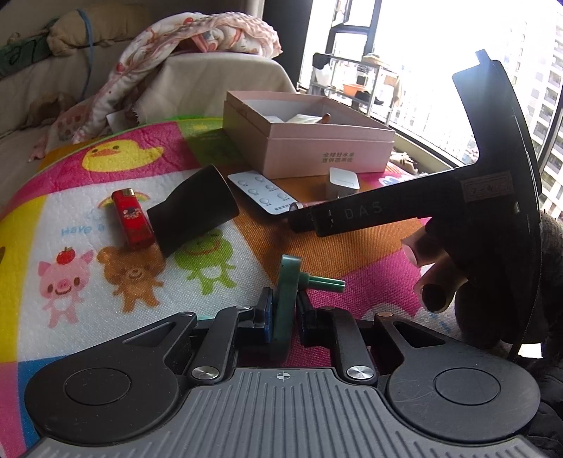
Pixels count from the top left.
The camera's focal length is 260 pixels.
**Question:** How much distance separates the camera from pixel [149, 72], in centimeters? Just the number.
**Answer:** 41.7

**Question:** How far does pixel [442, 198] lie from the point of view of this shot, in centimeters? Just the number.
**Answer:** 11.3

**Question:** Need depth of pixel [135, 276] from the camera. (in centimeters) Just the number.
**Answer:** 16.4

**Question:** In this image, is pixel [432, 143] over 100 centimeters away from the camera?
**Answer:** Yes.

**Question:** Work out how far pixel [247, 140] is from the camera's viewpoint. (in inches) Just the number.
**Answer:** 12.6

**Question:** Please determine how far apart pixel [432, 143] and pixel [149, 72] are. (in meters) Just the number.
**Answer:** 2.392

